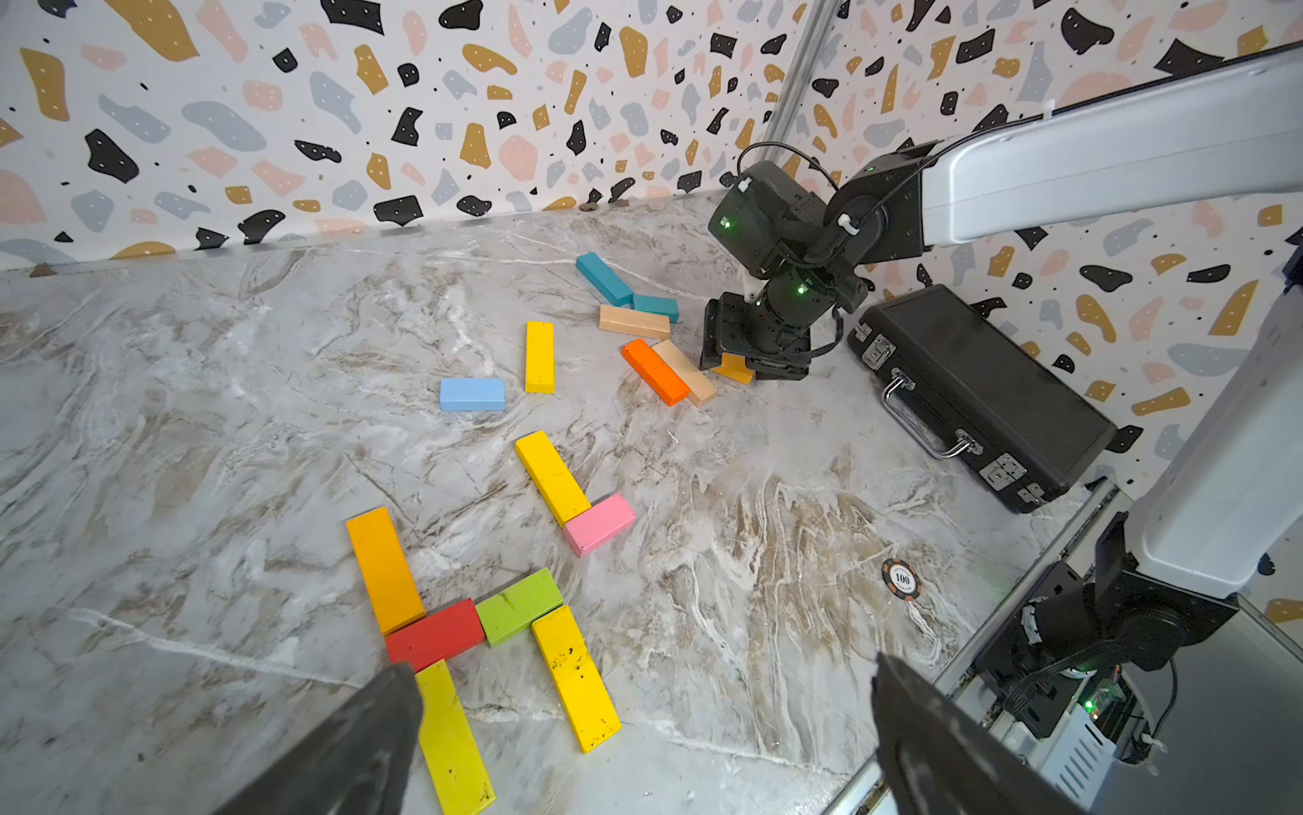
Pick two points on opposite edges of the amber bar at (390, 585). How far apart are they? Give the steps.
Actual size ≈ 9.0 cm
Edges: (365, 513), (404, 626)
Apparent size = √((404 - 365)² + (626 - 513)²) = 120 px
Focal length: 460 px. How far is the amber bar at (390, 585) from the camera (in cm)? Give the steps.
Depth = focal length · actual size / apparent size = 460 · 9.0 / 120 = 34.5 cm
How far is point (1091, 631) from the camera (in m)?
0.388
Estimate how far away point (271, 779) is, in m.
0.066
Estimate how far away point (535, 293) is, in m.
0.565
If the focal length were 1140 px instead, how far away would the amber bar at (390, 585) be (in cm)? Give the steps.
Depth = focal length · actual size / apparent size = 1140 · 9.0 / 120 = 85.5 cm
